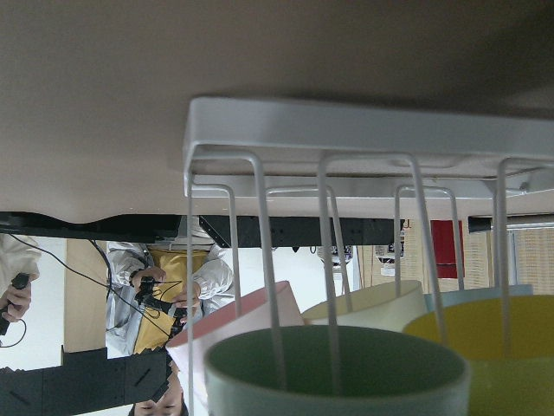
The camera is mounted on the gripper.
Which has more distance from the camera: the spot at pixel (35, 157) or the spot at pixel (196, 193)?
the spot at pixel (196, 193)
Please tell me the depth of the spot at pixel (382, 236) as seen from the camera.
approx. 72.1 centimetres
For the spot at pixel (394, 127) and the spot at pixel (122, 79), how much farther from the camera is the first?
approx. 2.7 centimetres
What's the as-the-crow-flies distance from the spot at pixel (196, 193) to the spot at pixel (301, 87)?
approx. 14.0 centimetres
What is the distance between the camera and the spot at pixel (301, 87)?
approx. 11.7 centimetres
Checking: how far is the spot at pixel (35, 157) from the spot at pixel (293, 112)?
approx. 13.9 centimetres
